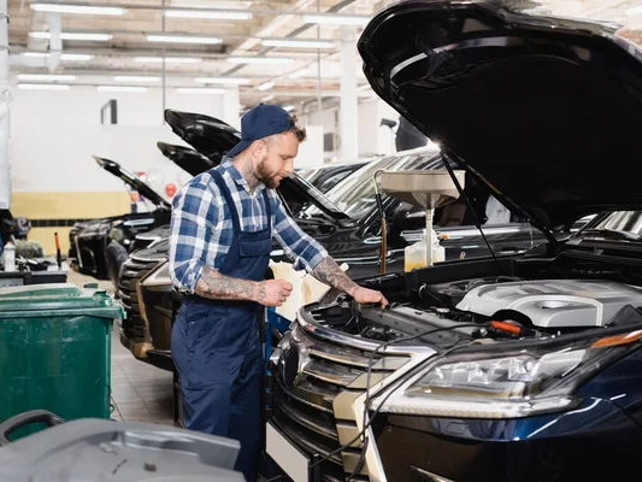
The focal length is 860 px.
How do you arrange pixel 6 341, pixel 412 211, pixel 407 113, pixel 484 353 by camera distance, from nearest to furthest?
pixel 484 353 → pixel 407 113 → pixel 6 341 → pixel 412 211

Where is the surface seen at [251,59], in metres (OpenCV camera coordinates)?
(-1.46, -3.79, 17.95)

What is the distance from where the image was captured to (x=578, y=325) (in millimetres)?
2623

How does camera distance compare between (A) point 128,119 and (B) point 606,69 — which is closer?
(B) point 606,69

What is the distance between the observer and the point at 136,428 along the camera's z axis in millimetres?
1614

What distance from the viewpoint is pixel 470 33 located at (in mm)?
2501

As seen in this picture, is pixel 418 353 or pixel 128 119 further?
pixel 128 119

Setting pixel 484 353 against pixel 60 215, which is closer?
pixel 484 353

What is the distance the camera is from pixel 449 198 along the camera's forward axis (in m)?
3.97

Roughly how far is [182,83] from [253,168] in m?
19.1

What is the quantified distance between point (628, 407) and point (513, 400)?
1.02 feet

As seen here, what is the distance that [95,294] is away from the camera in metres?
3.93

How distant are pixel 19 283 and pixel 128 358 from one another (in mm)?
2760

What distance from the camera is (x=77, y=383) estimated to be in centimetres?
383

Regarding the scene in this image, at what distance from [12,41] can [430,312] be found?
18.0m

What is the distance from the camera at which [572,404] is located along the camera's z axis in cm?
213

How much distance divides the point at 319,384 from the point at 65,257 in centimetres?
1452

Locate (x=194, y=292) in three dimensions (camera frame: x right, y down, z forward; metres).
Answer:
(-0.43, 0.18, 2.95)

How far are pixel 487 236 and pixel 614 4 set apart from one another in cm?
1055

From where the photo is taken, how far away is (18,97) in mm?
19031

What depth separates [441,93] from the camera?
2937 mm

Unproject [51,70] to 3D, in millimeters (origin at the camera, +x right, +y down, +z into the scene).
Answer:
(-5115, -3231, 16253)

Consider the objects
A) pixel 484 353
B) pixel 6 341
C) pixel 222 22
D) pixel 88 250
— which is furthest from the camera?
pixel 222 22
